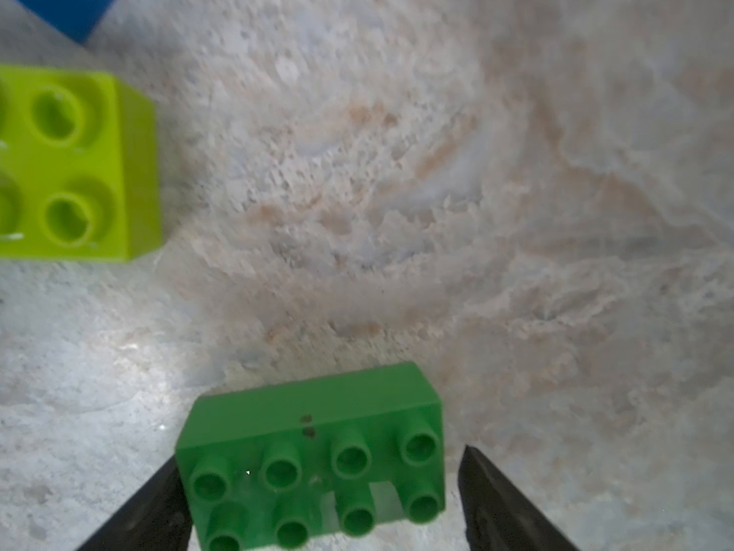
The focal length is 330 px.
lateral and vertical end effector move to the dark green lego brick near (302, 459): left: 0.5 cm, up: 1.6 cm
the dark green lego brick near (302, 459) camera depth: 7.8 cm
